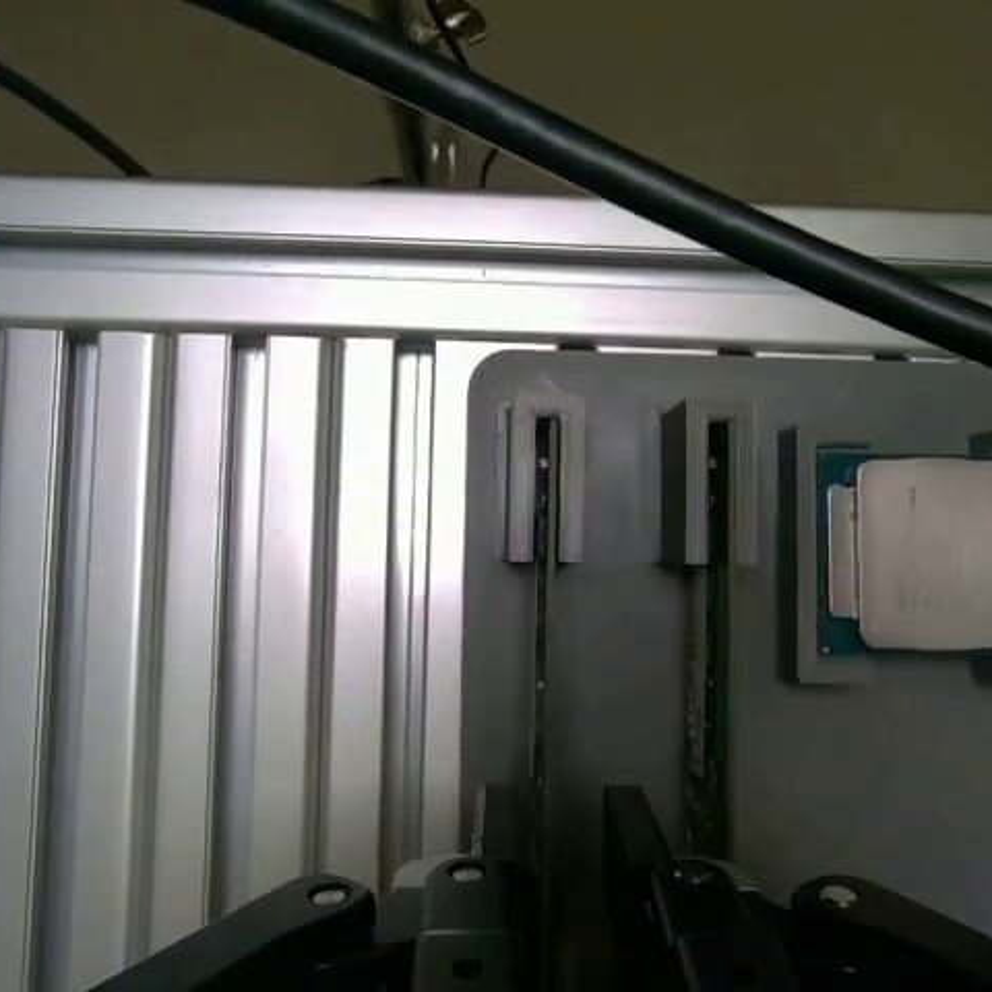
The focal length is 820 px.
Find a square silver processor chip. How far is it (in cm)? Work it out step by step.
Position in the image: (941, 521)
Edges: (941, 459), (941, 649)
Span in pixels = 649 − 459 = 190 px
Physical span ≈ 4.2 cm
Depth = focal length × physical span ÷ span in pixels = 820 × 4.2 ÷ 190 = 18.1 cm
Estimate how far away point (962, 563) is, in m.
0.177
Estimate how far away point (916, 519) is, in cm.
17.8
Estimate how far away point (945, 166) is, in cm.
109.7
